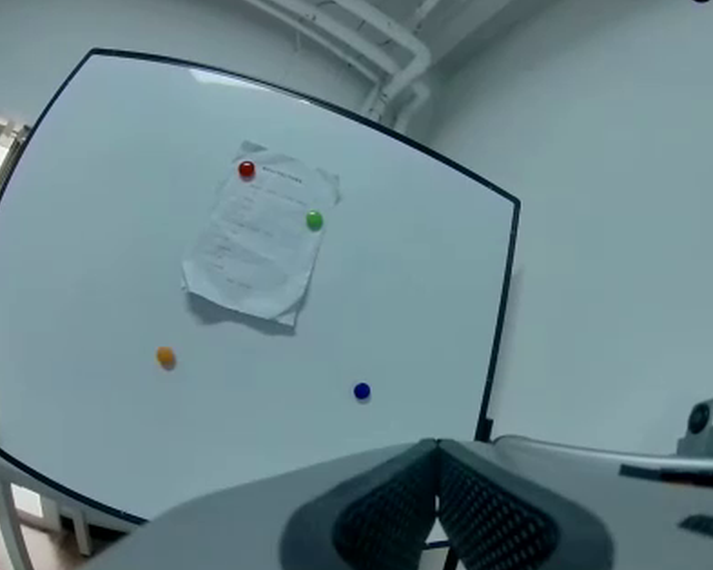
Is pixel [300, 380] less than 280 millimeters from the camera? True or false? False.
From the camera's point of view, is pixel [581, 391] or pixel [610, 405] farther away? pixel [581, 391]
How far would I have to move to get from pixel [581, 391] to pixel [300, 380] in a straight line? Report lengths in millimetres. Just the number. 615
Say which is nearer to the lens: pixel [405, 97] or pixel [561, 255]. pixel [561, 255]
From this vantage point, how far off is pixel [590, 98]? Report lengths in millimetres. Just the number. 666
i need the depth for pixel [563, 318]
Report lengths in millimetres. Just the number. 566
